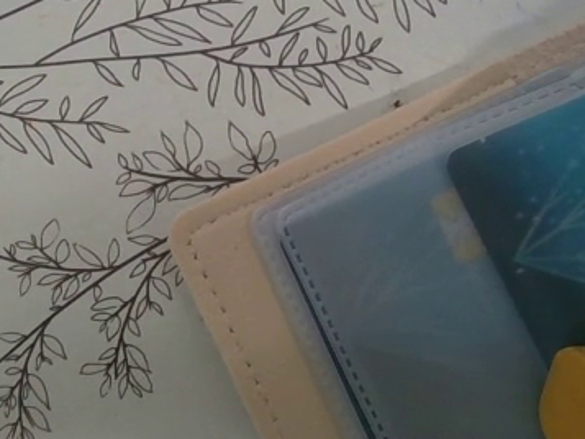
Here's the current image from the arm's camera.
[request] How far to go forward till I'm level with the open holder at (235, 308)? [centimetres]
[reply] 1.4 cm
